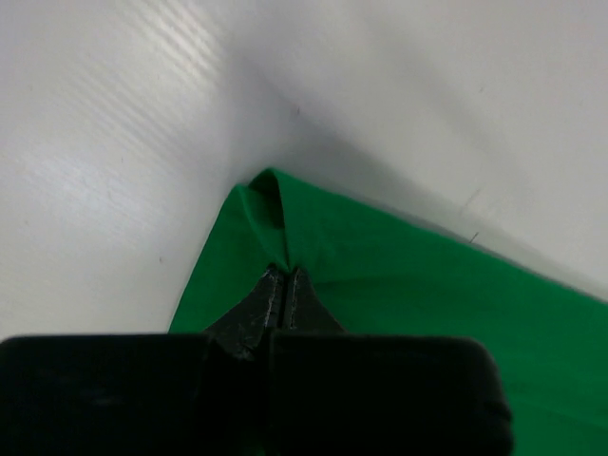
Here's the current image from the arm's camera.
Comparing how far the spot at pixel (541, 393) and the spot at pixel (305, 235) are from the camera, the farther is the spot at pixel (541, 393).
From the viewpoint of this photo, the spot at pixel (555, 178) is 23 cm away.
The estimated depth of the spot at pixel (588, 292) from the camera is 28 cm.
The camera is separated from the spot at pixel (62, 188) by 19 cm.
